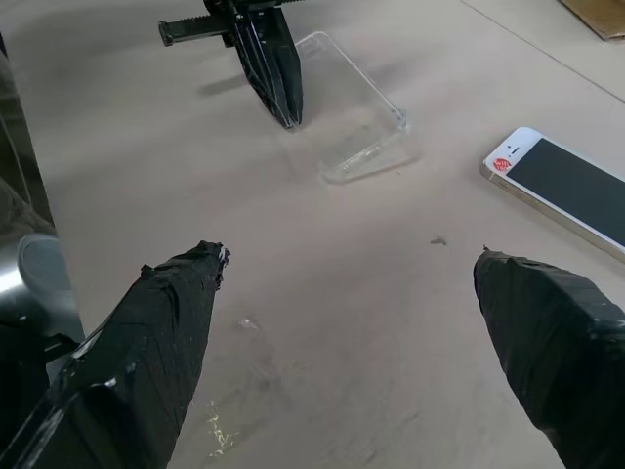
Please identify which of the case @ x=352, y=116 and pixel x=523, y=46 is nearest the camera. The closer one is the case @ x=352, y=116.
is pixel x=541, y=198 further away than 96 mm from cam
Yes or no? Yes.
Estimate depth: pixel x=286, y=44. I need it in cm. It's about 25.0 cm away.
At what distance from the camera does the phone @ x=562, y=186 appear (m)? That's 0.230 m.
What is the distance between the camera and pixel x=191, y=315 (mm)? Approximately 83 mm.
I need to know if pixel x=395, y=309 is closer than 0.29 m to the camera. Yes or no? Yes.
